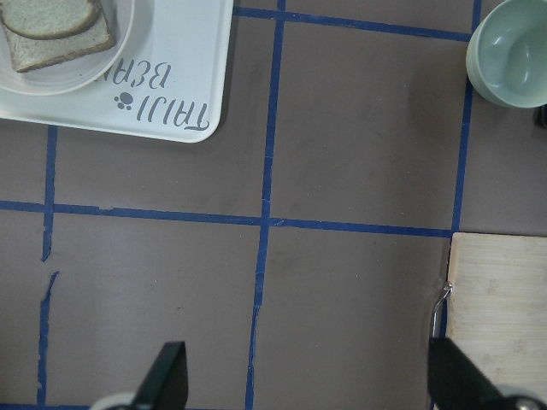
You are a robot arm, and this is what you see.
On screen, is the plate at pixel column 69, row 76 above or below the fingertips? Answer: Above.
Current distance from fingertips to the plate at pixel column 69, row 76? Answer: About 42 cm.
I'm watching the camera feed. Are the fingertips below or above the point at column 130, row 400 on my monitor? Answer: Above.
